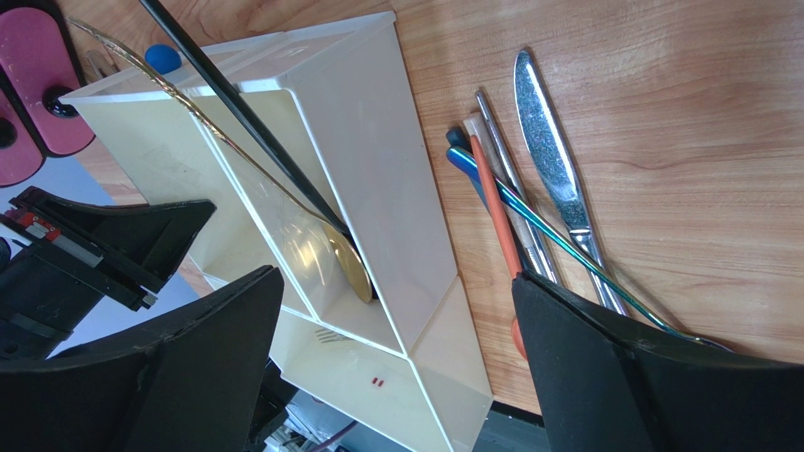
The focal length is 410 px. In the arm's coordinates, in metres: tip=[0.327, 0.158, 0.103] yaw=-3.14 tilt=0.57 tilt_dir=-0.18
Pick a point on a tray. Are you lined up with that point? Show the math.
Tray: pixel (378, 142)
Going straight down, the gripper lands at: (481, 164)
Gap right in the picture: about -0.043 m
Gap up in the picture: about 0.012 m
Picture right, in the arm's axes = (cos(yaw), sin(yaw)) = (cos(-3.14), sin(-3.14)) = (-1.000, -0.002)
Picture up, in the arm's axes = (-sin(yaw), cos(yaw)) = (0.002, -1.000)
Move = gap right * picture right + gap up * picture up = -0.043 * (-1.000, -0.002) + 0.012 * (0.002, -1.000) = (0.043, -0.012) m
Target = tip + move = (0.327, 0.158) + (0.043, -0.012) = (0.370, 0.146) m
Length of the move = sqrt(0.043^2 + (-0.012)^2) = 0.045 m
Lined up (within 0.02 m)? 0.045 >= 0.02, so no
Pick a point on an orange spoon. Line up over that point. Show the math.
Orange spoon: pixel (492, 211)
Going straight down, the gripper lands at: (481, 164)
Gap right in the picture: about 0.010 m
Gap up in the picture: about -0.025 m
Picture right, in the arm's axes = (cos(yaw), sin(yaw)) = (cos(-3.14), sin(-3.14)) = (-1.000, -0.002)
Picture up, in the arm's axes = (-sin(yaw), cos(yaw)) = (0.002, -1.000)
Move = gap right * picture right + gap up * picture up = 0.010 * (-1.000, -0.002) + (-0.025) * (0.002, -1.000) = (-0.010, 0.025) m
Target = tip + move = (0.327, 0.158) + (-0.010, 0.025) = (0.317, 0.183) m
Length of the move = sqrt((-0.010)^2 + 0.025^2) = 0.027 m
Lined up before moving (within 0.02 m)? 0.027 >= 0.02, so no
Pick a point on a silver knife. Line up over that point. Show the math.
Silver knife: pixel (555, 169)
Going straight down, the gripper lands at: (481, 164)
Gap right in the picture: about 0.032 m
Gap up in the picture: about 0.004 m
Picture right, in the arm's axes = (cos(yaw), sin(yaw)) = (cos(-3.14), sin(-3.14)) = (-1.000, -0.002)
Picture up, in the arm's axes = (-sin(yaw), cos(yaw)) = (0.002, -1.000)
Move = gap right * picture right + gap up * picture up = 0.032 * (-1.000, -0.002) + 0.004 * (0.002, -1.000) = (-0.032, -0.004) m
Target = tip + move = (0.327, 0.158) + (-0.032, -0.004) = (0.295, 0.154) m
Length of the move = sqrt((-0.032)^2 + (-0.004)^2) = 0.032 m
Lined up before moving (within 0.02 m)? 0.032 >= 0.02, so no
